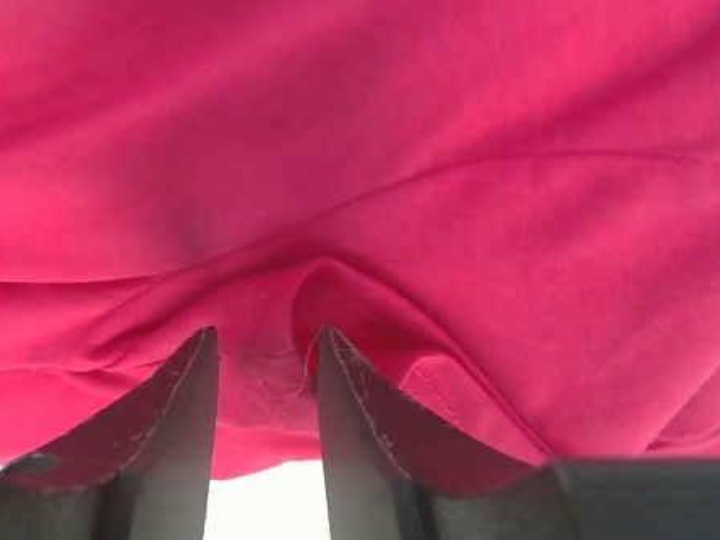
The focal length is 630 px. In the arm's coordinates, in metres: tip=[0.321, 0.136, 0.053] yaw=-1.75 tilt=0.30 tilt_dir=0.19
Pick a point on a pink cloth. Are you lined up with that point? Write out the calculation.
Pink cloth: pixel (458, 117)
Where the gripper would land: (270, 315)
Error right in the image ~ 0.040 m
Error up in the image ~ 0.051 m
Image right, in the arm's axes = (cos(yaw), sin(yaw)) = (cos(-1.75), sin(-1.75)) = (-0.178, -0.984)
Image up, in the arm's axes = (-sin(yaw), cos(yaw)) = (0.984, -0.178)
Move = error right * image right + error up * image up = 0.040 * (-0.178, -0.984) + 0.051 * (0.984, -0.178) = (0.043, -0.048) m
Target = tip + move = (0.321, 0.136) + (0.043, -0.048) = (0.364, 0.088) m
Distance to move = sqrt(0.043**2 + (-0.048)**2) = 0.064 m
Lined up (within 0.02 m)? 0.064 >= 0.02, so no
